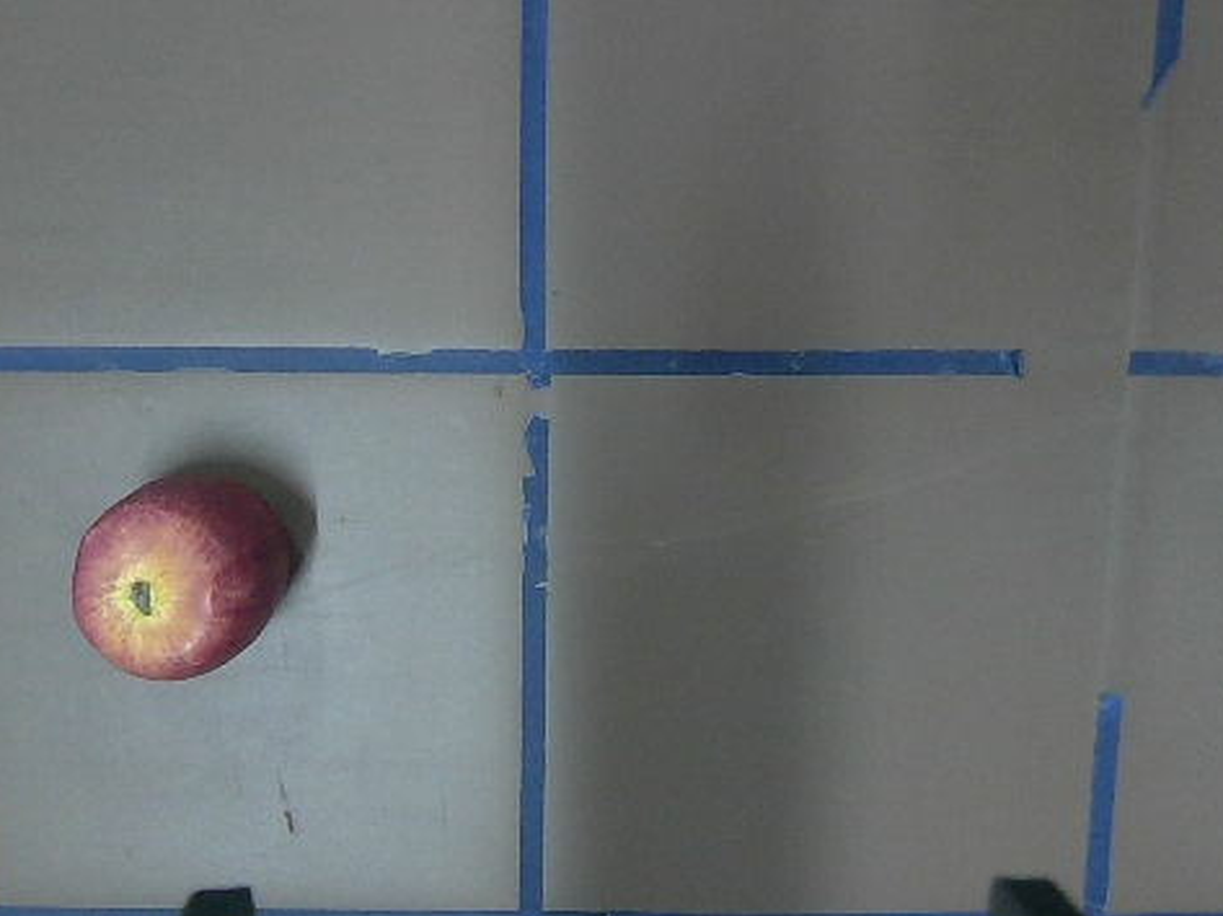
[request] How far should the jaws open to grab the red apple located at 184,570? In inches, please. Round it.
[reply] Just about 3in.
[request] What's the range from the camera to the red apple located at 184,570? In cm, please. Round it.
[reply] Looks like 42cm.
